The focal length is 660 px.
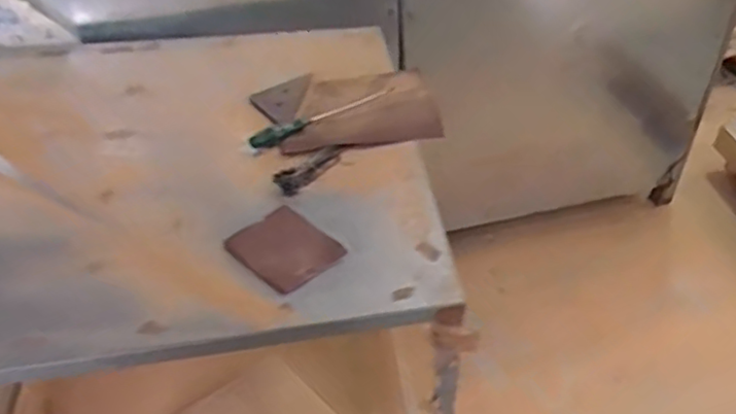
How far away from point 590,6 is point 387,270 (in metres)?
1.14

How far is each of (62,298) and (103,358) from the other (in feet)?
0.48

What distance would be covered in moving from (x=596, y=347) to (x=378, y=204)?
1190 mm

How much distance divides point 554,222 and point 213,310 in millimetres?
1492

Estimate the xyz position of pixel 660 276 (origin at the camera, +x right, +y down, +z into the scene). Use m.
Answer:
(0.949, 0.224, 2.038)

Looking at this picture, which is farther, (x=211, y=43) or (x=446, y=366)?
(x=211, y=43)

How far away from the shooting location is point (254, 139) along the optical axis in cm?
112.7

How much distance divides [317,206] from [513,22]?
936mm

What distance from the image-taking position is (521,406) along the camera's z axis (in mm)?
1730

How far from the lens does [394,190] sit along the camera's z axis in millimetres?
1037

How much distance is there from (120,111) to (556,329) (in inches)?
52.72

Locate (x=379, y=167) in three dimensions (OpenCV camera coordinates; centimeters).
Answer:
(2.1, -6.3, 107.6)

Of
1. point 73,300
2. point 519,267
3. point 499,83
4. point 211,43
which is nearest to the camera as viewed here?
point 73,300

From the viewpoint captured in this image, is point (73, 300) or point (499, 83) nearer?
point (73, 300)

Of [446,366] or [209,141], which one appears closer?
[446,366]

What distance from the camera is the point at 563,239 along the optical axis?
82.89 inches

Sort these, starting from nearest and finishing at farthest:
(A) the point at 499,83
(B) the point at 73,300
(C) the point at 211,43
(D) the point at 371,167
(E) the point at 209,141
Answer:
(B) the point at 73,300 < (D) the point at 371,167 < (E) the point at 209,141 < (C) the point at 211,43 < (A) the point at 499,83

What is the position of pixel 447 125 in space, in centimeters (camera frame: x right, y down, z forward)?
(22.7, -23.0, 186.4)

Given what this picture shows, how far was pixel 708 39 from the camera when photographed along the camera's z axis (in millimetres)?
1794

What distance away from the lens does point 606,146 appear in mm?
1994

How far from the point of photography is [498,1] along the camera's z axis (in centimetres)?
164.5

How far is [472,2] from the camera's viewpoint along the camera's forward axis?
5.321 ft

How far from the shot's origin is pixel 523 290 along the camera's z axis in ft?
6.63
